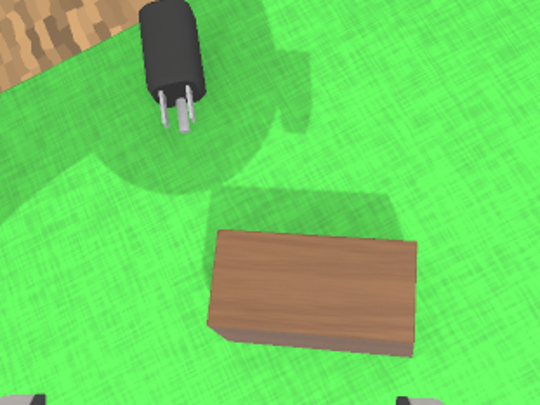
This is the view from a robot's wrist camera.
[request] Would you say the block at pixel (315, 292) or the plug at pixel (172, 58) is farther from the camera?
[reply] The plug.
[request] How far into the scene is pixel (162, 395), counting from the camera (cm)?
[reply] 36.2cm.
[request] What's the distance to pixel (341, 324) from the camera position (cm)?
[reply] 31.4cm.
[request] depth from camera for pixel (514, 397)
(Unit: cm)
[reply] 34.3cm.
[request] For this image, determine the depth of pixel (382, 379). (Unit: cm)
[reply] 35.2cm.
[request] Does pixel (105, 374) sit beyond the 27cm mark from the camera? Return a boolean.
[reply] True
[request] distance camera pixel (349, 372)
(Unit: cm)
[reply] 35.4cm.
[request] Please give distance of the plug at pixel (172, 58) from the block at pixel (315, 292). (Unit: cm)
[reply] 13.0cm.
